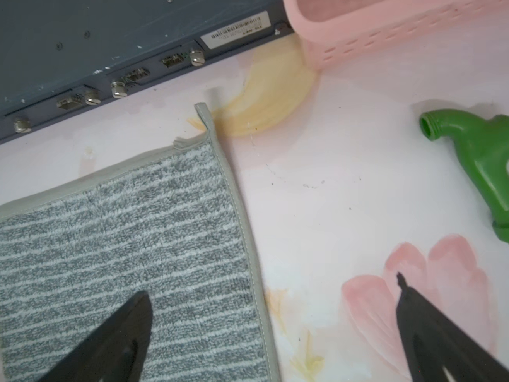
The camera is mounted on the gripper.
Lateral shift needed to align the end effector with the fitting at (483,166) (centimeters)? -> 14.1 to the right
How big a vertical shift, in the tool frame, aims the gripper at the fitting at (483,166) (centimeters)? -> 0.5 up
Along the gripper's forward direction, how far do the fingertips have left to the fitting at (483,166) (centimeters)? -> 9.3
